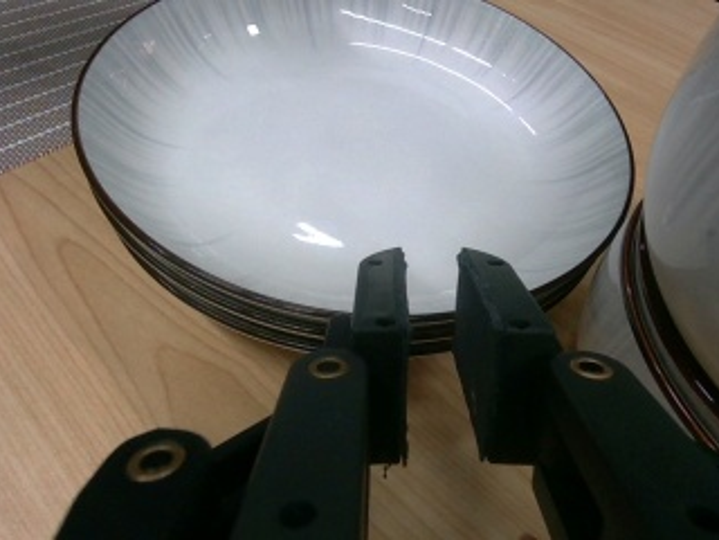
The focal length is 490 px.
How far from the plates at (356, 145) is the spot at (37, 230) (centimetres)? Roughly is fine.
12
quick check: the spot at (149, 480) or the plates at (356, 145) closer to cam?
spot at (149, 480)
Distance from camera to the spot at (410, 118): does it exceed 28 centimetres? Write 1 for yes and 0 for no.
0
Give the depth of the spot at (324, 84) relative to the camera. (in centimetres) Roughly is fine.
21
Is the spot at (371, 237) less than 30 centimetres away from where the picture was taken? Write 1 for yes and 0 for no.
1
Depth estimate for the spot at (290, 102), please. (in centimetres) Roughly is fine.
20
